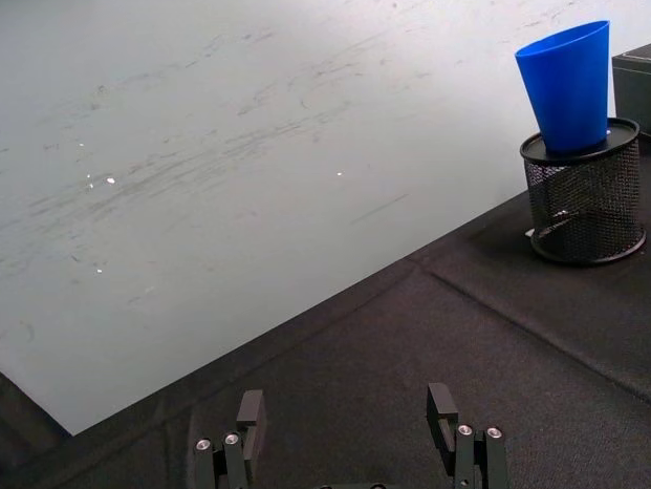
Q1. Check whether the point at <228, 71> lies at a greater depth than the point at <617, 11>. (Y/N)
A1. N

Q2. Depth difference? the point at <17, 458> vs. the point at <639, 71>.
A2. approximately 15.0 centimetres

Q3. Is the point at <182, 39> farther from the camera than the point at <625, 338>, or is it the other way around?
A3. the point at <182, 39>

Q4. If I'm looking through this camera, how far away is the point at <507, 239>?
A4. approximately 41.8 centimetres

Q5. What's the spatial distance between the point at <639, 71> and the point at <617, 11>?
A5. approximately 41.7 centimetres

